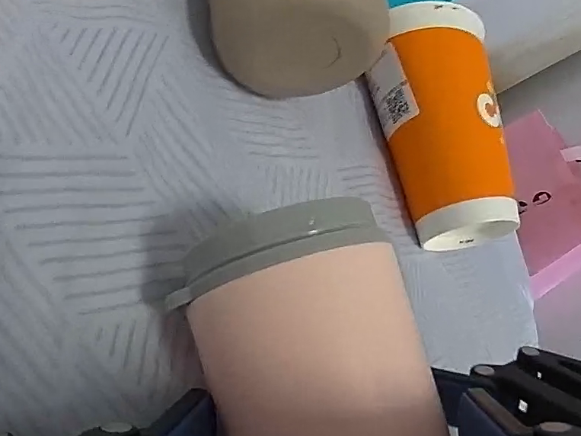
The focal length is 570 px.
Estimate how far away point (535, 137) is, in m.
0.940
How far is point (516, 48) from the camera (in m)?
1.024
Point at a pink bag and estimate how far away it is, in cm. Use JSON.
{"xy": [568, 203], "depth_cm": 86.5}
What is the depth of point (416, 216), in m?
0.305
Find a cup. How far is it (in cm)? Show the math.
Pixel: (432, 90)
Edge pixels: (385, 135), (499, 113)
Apparent size = √((499 − 385)² + (135 − 113)²) = 116 px
Real size ≈ 6.5 cm
Distance from the camera = focal length × real size ÷ apparent size = 570 × 6.5 ÷ 116 = 31.9 cm
